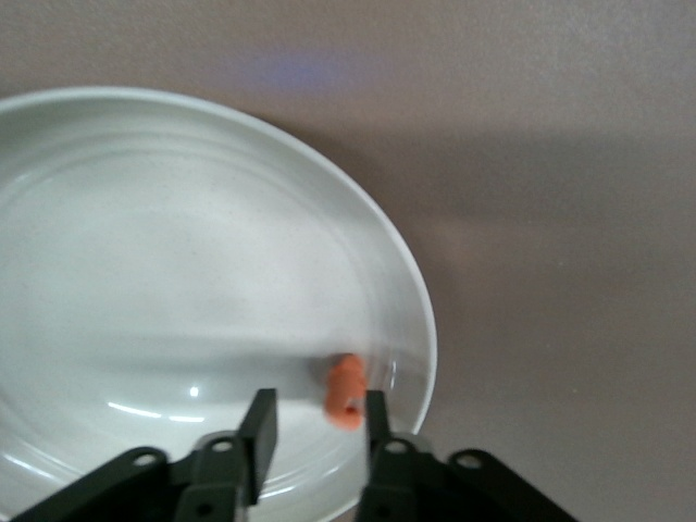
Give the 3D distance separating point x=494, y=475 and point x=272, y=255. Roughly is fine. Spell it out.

ten centimetres

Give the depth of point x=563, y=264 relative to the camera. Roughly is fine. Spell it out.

seventeen centimetres

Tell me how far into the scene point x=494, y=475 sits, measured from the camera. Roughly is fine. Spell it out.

ten centimetres

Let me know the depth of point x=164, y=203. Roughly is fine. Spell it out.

fifteen centimetres

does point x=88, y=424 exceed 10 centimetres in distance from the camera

yep

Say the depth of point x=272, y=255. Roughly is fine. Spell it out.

sixteen centimetres

